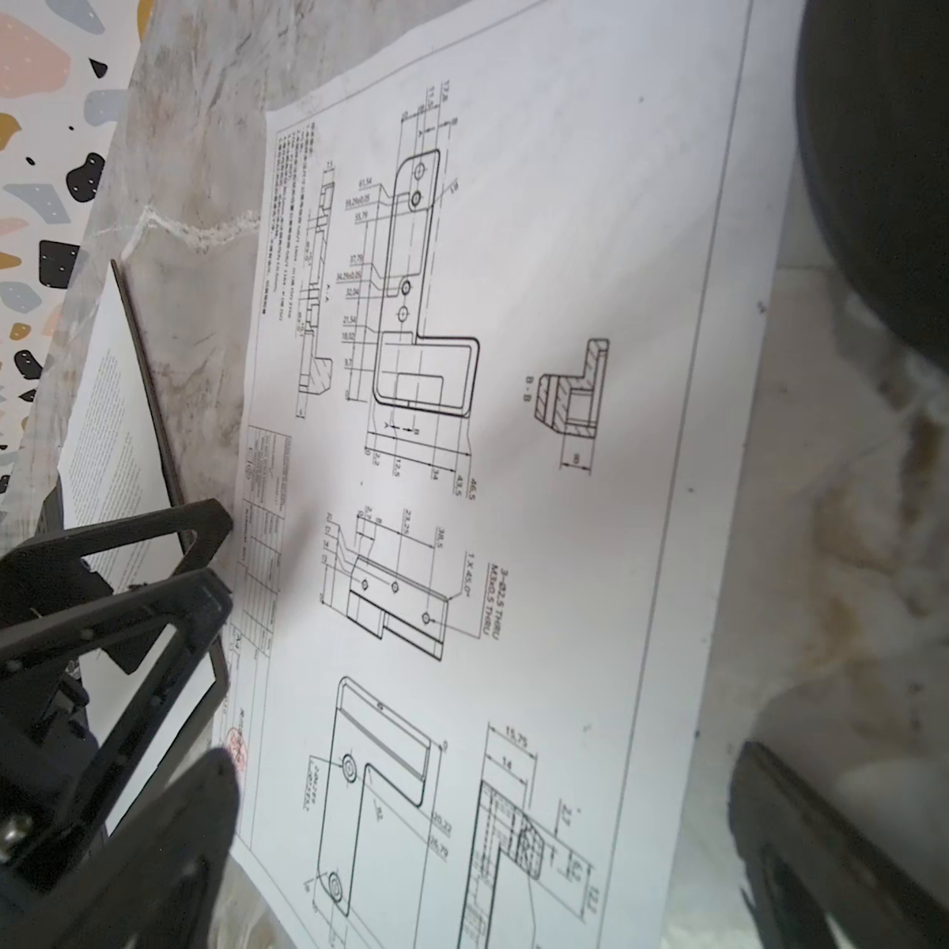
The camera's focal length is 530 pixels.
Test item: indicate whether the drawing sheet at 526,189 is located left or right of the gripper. right
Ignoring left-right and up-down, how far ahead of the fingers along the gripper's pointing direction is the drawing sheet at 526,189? 3.3 in
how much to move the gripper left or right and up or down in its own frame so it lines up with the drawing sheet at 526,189 0.5 in to the right; 3.4 in up
